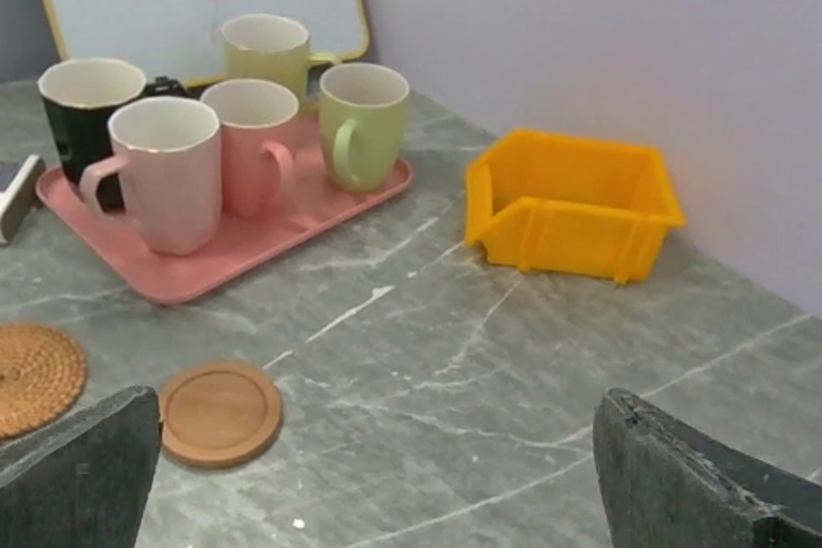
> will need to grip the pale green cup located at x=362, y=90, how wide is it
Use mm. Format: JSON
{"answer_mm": 78}
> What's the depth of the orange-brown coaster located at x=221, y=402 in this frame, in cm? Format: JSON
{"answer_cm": 53.0}
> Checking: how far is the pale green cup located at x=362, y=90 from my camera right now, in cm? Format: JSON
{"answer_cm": 71.4}
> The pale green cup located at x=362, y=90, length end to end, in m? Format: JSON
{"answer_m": 0.120}
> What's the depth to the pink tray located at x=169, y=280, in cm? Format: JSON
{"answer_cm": 61.4}
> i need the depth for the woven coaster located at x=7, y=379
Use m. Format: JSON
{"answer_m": 0.524}
